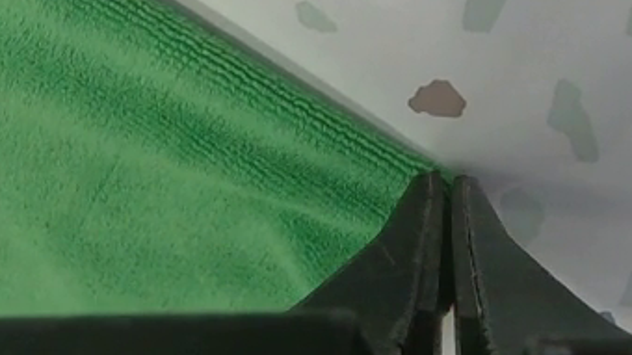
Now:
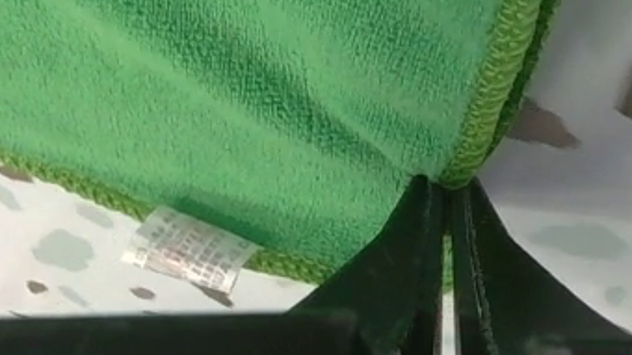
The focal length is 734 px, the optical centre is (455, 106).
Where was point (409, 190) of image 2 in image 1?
on the gripper
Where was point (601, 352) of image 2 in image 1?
on the gripper
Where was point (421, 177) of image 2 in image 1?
on the gripper
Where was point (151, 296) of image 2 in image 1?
out of view
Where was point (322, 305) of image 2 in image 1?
on the gripper
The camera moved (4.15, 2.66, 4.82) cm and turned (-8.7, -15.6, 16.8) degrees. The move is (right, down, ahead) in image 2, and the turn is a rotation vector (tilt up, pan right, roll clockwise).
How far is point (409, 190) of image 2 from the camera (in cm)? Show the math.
Match in image 1: it moves with the camera, so can't triangulate
Depth ≈ 13.2 cm
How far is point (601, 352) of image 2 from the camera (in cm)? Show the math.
Match in image 1: it moves with the camera, so can't triangulate
Depth ≈ 3.3 cm
